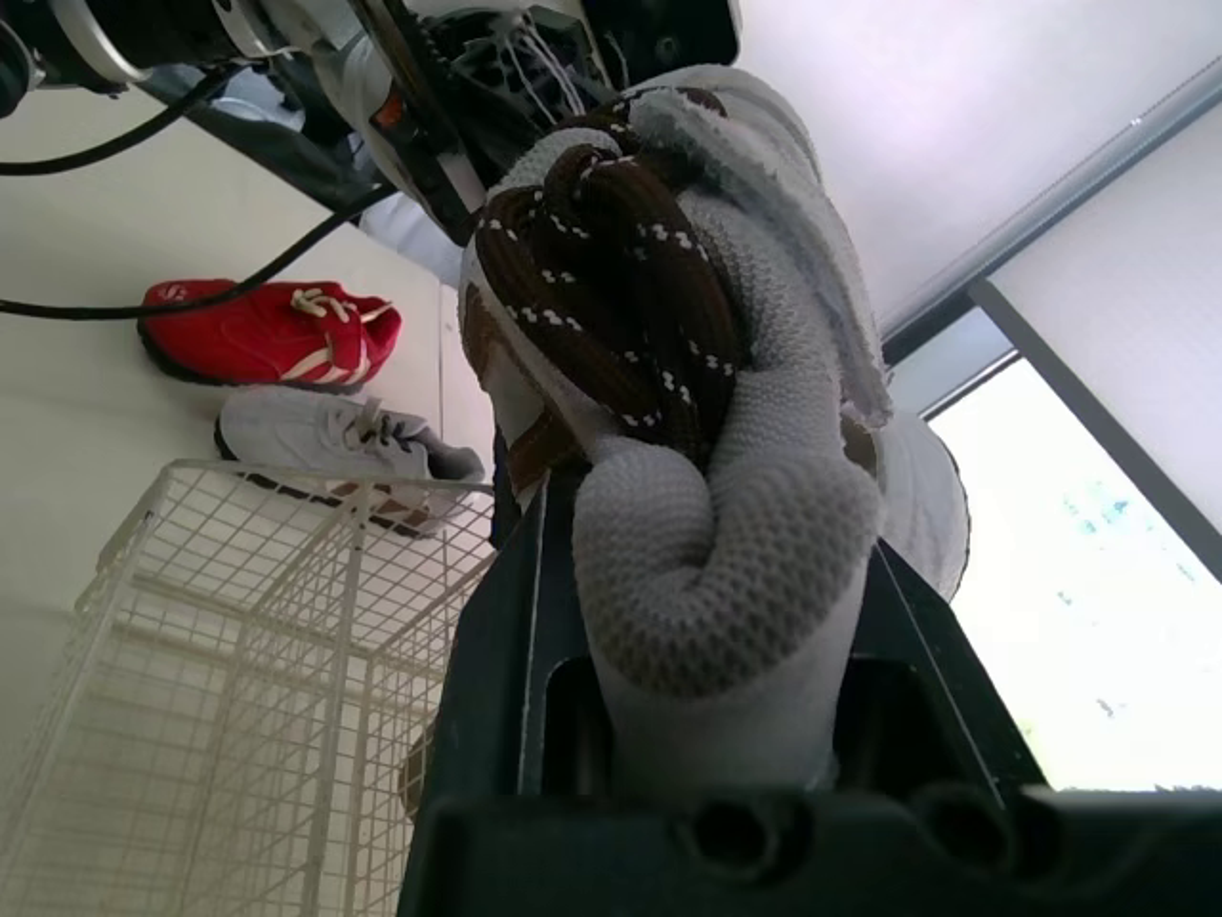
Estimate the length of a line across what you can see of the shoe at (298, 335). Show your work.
Physical size ≈ 15.1 cm
Edge pixels: (138, 324), (393, 342)
Size in pixels = √((393 - 138)² + (342 - 324)²) = 256 px
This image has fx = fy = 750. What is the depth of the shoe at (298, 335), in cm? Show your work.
Depth = focal length · physical size / size in pixels = 750 · 15.1 / 256 = 44.2 cm
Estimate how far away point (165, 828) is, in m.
0.304
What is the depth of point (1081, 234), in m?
0.954
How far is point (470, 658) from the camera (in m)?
0.064
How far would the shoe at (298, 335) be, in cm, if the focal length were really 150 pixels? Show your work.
Depth = focal length · physical size / size in pixels = 150 · 15.1 / 256 = 8.8 cm
